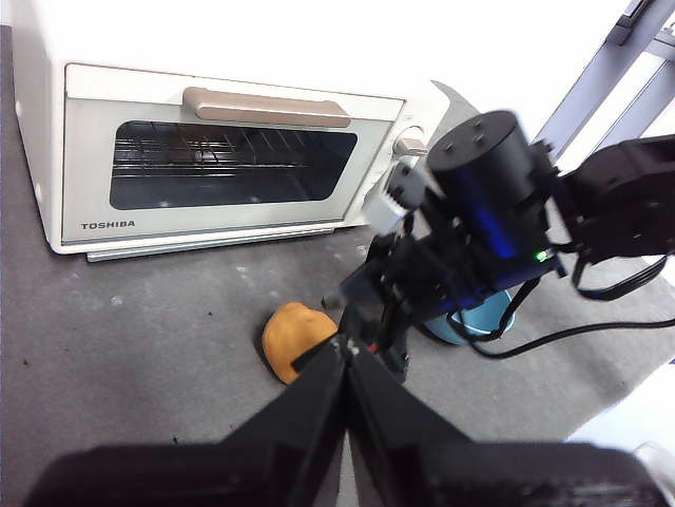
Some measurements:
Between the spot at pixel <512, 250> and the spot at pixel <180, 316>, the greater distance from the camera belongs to the spot at pixel <180, 316>.
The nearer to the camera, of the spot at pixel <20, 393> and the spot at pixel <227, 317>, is the spot at pixel <20, 393>.
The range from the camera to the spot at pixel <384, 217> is 35.4 cm.
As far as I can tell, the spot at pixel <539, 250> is 32.9 cm from the camera.
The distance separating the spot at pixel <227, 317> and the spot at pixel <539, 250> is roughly 28.2 cm.
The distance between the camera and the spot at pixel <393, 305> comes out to 37.5 cm.
